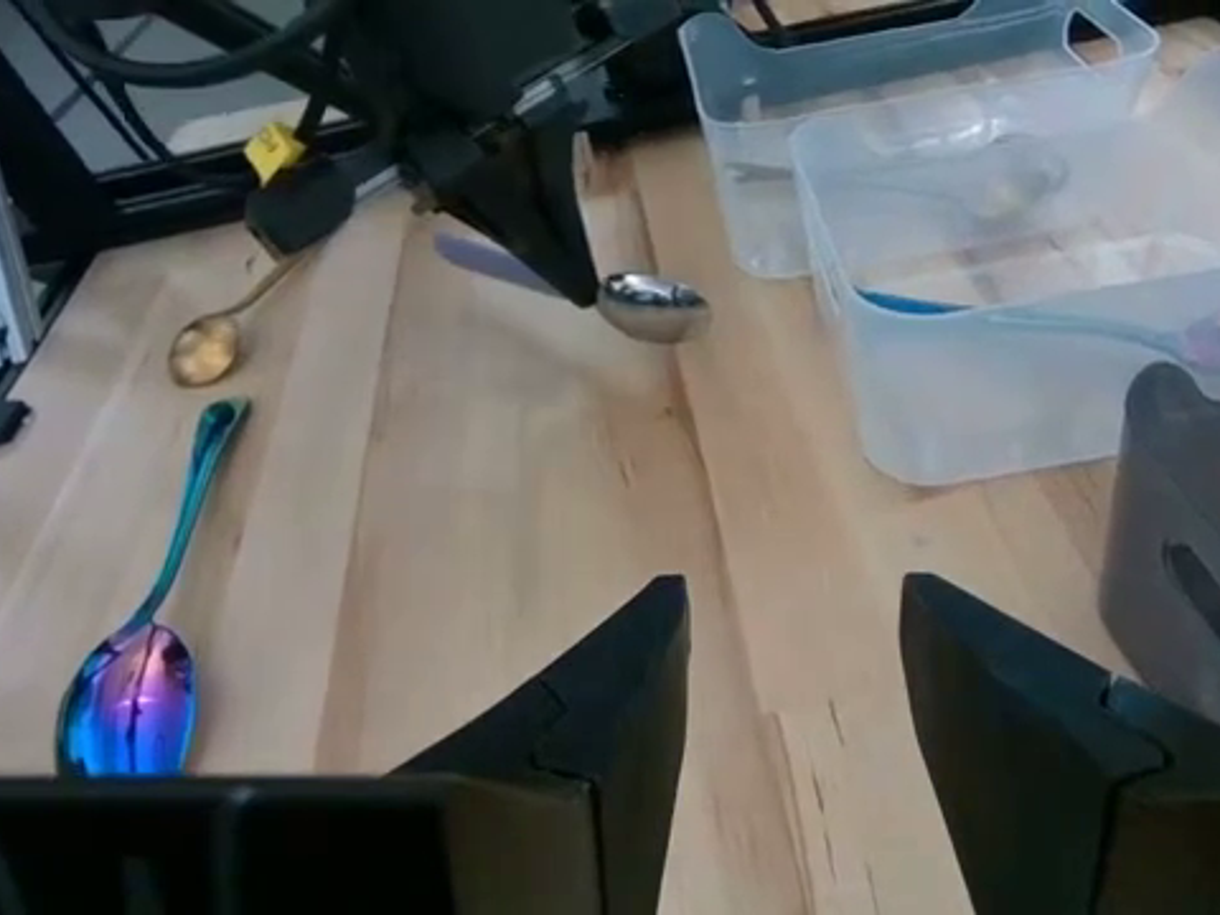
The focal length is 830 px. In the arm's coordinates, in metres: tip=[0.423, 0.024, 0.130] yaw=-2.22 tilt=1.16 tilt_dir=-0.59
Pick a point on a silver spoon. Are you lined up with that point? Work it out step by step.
Silver spoon: pixel (651, 303)
Spot straight below the gripper: below the image
Offset right in the image ≈ -0.057 m
Offset up in the image ≈ 0.228 m
Image right, in the arm's axes = (cos(yaw), sin(yaw)) = (cos(-2.22), sin(-2.22)) = (-0.605, -0.797)
Image up, in the arm's axes = (-sin(yaw), cos(yaw)) = (0.797, -0.605)
Move = offset right × image right + offset up × image up = -0.057 × (-0.605, -0.797) + 0.228 × (0.797, -0.605) = (0.216, -0.093) m
New position = tip + move = (0.423, 0.024) + (0.216, -0.093) = (0.639, -0.069) m
Distance to move = √(0.216² + (-0.093)²) = 0.235 m
Lined up (within 0.02 m)? 0.235 ≥ 0.02, so no
